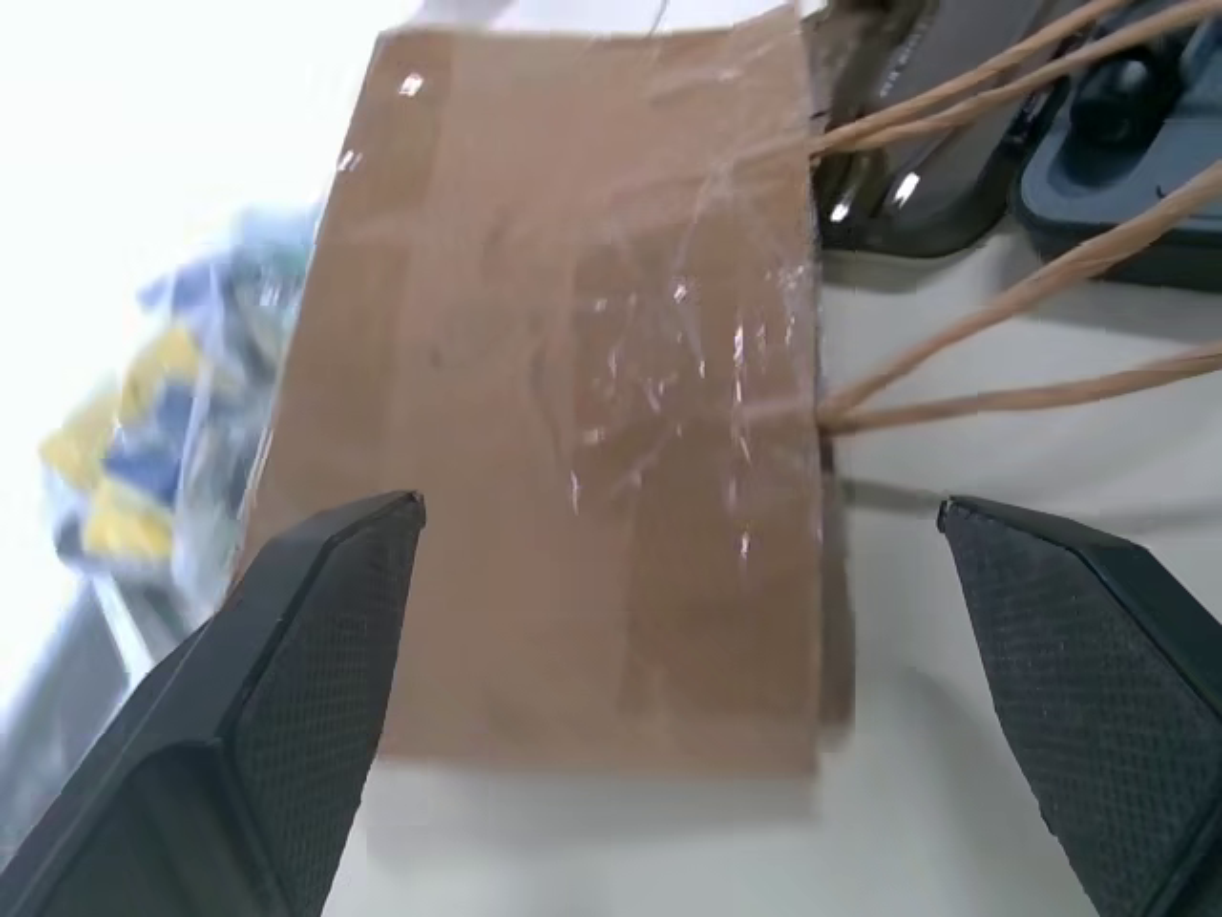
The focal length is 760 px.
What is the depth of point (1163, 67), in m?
0.137
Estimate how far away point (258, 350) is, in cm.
38.0
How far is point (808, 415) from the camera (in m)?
0.152
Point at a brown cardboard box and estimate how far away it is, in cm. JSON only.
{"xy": [558, 325], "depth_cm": 17.8}
